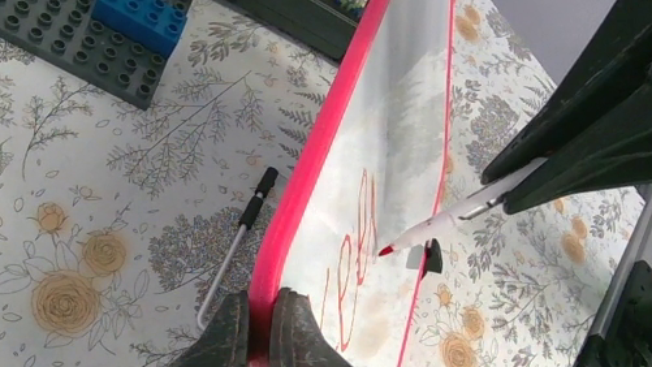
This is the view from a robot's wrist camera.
(1) How far in the gripper's pointing direction does the blue brick located at [129, 9] lie beyond the fingertips (cm)? Roughly is fine. Number only.
Solution: 30
(2) left or right of the jaws: the blue brick located at [129, 9]
Solution: left
(3) Along the tool's pointing axis, how far past the tip is the marker located at [470, 206] (cm)? Roughly is fine. Number only.
Solution: 8
